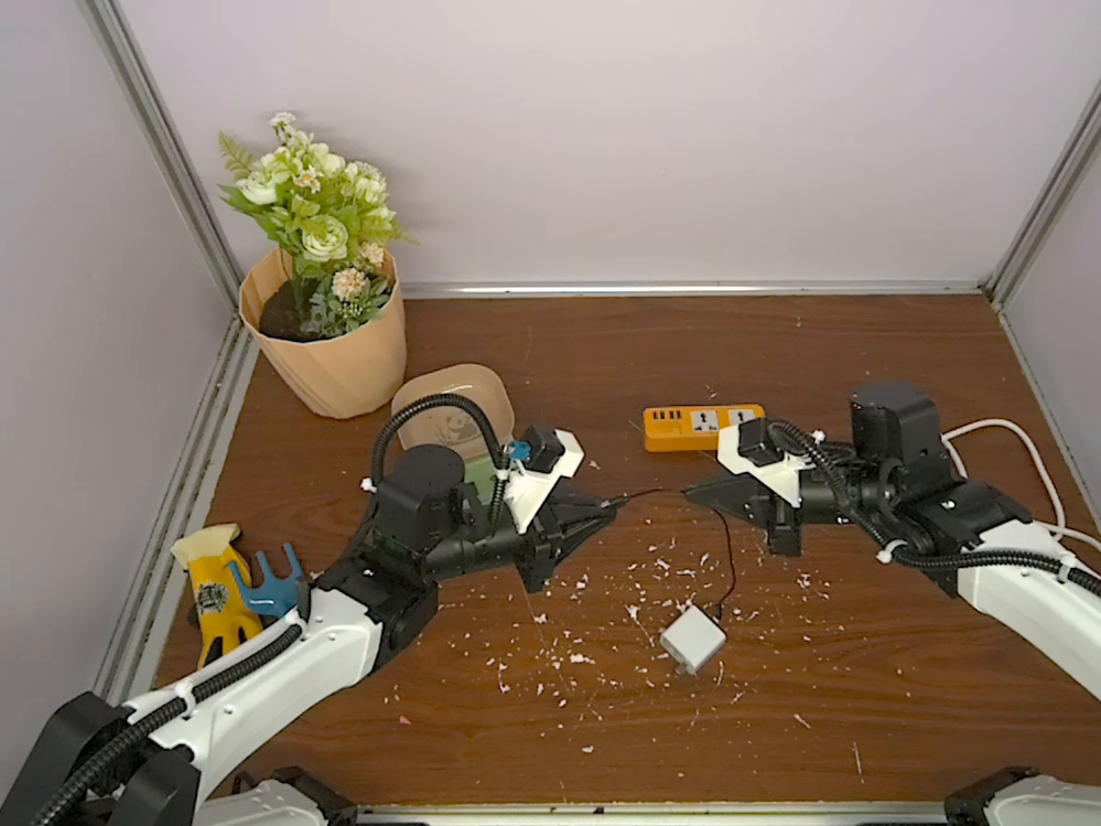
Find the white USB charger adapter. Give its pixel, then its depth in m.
(693, 640), 0.866 m
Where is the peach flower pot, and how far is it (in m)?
(359, 374), 0.988 m
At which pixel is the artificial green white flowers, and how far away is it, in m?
(333, 222), 0.927 m
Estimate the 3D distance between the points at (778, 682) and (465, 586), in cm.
36.4
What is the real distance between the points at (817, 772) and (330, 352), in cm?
70.0
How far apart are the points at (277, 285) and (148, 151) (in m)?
0.231
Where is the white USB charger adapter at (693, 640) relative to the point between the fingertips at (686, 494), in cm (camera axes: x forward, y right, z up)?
11.3, 2.4, -17.6
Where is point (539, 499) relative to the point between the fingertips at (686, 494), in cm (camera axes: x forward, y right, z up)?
-6.4, -13.5, 0.7
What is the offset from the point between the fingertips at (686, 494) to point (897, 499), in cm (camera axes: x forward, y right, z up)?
-11.7, 15.2, 1.6
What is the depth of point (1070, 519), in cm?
97.6
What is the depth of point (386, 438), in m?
0.604
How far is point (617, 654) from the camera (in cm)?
88.1
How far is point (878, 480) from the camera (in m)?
0.633
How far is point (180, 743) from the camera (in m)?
0.447
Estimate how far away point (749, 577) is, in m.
0.939
